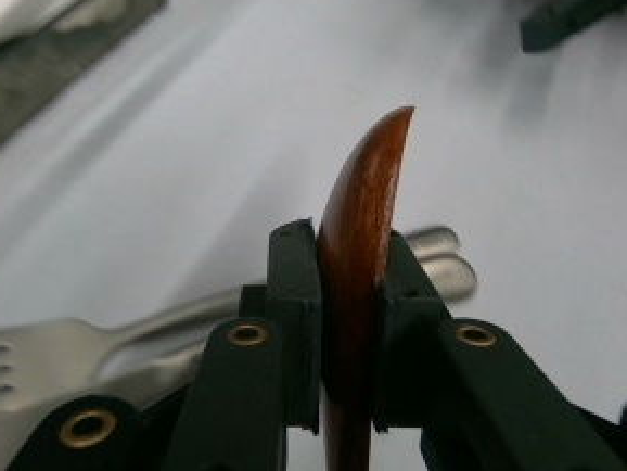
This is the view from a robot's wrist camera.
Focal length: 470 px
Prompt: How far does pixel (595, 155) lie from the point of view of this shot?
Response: 232 mm.

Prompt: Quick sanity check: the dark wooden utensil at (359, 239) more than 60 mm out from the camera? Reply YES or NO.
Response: YES.

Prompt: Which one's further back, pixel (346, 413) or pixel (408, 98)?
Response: Pixel (408, 98).

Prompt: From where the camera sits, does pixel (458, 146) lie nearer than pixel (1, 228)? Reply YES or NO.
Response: NO.

